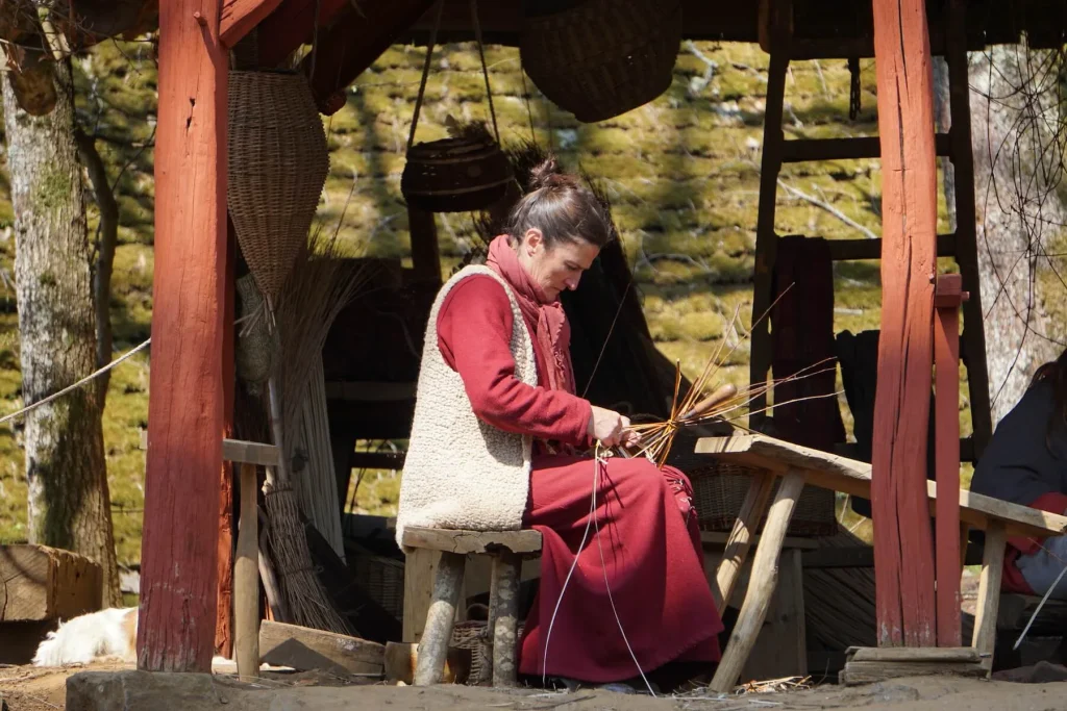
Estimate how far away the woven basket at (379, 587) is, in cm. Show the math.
Edge pixels: (398, 560), (398, 620)
Physical size: about 25.7 cm
Apparent size = 620 - 560 = 60 px
Focal length: about 3010 px
Depth = focal length * physical size / apparent size = 3010 * 25.7 / 60 = 1289.3 cm
